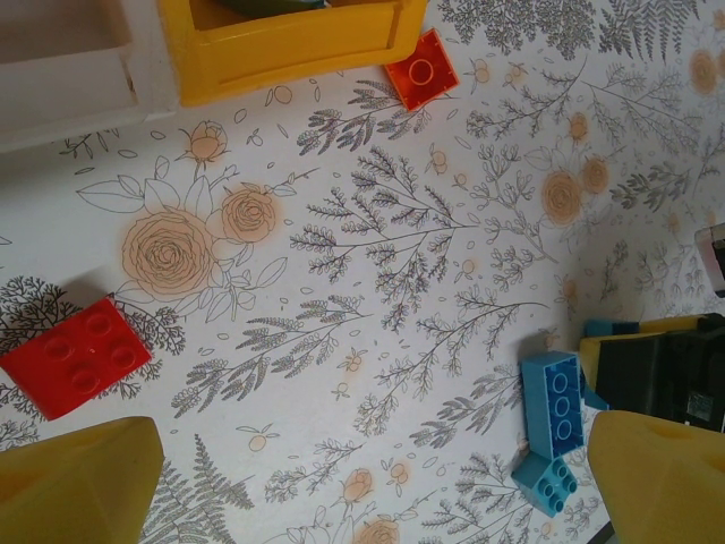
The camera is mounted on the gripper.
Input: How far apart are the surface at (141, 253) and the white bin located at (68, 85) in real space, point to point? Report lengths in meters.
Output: 0.074
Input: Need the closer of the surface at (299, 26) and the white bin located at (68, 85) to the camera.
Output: white bin located at (68, 85)
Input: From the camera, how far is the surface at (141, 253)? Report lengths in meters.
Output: 0.199
